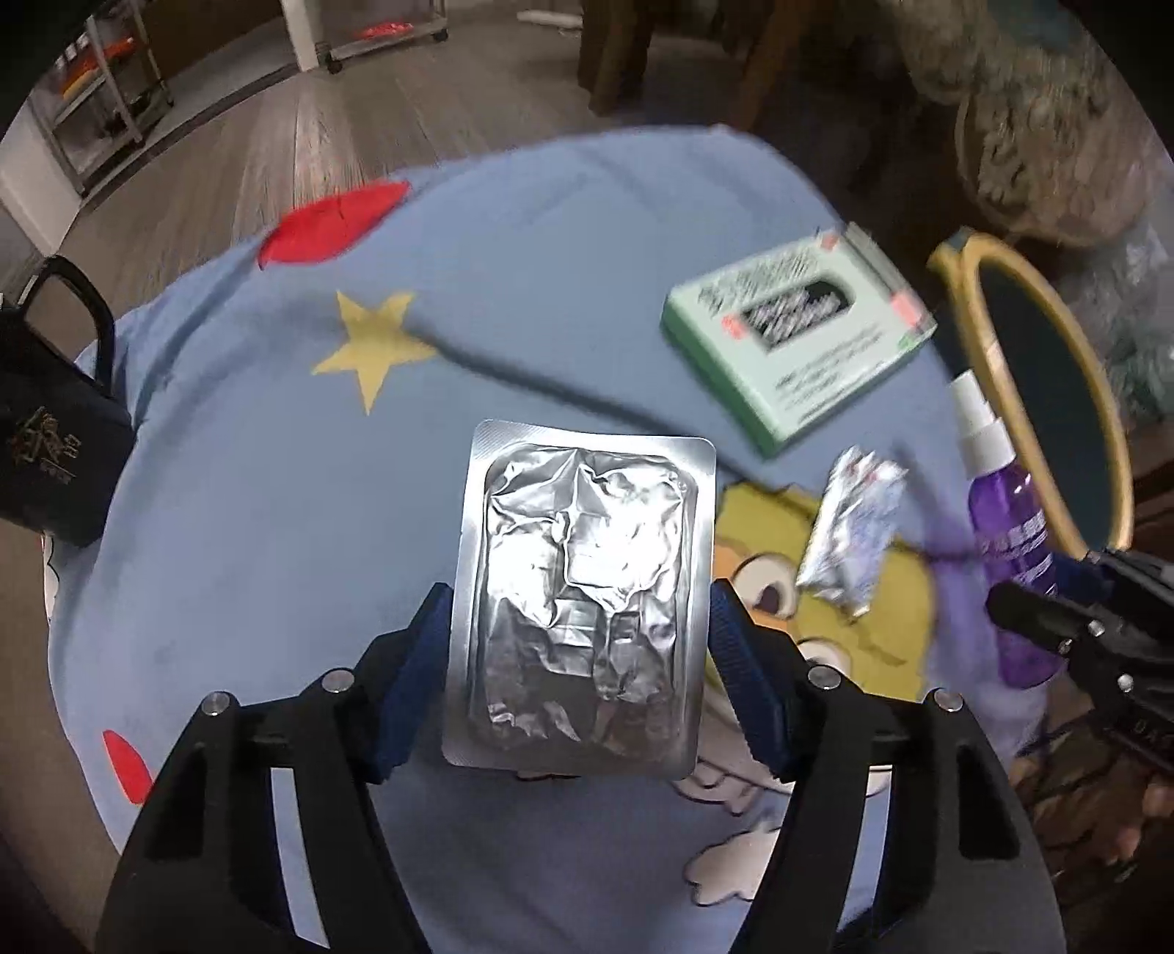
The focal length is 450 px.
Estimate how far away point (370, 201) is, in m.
0.19
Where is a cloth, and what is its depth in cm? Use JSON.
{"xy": [307, 409], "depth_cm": 15.6}
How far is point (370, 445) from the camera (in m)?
0.16
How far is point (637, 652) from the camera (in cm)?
10.2
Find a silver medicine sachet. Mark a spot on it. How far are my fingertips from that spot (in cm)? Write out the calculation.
Where the fingertips would meet: pixel (580, 598), depth ≈ 13.1 cm
Silver medicine sachet: pixel (580, 607), depth ≈ 10.5 cm
Ahead = object depth − fingertip depth = 10.5 − 13.1 = -2.6 cm
Right of the fingertips ≈ 0.0 cm
Down from the fingertips ≈ -0.4 cm
Distance = √(ahead² + right² + down²) = √((-2.6)² + 0.0² + (-0.4)²) = 2.6 cm
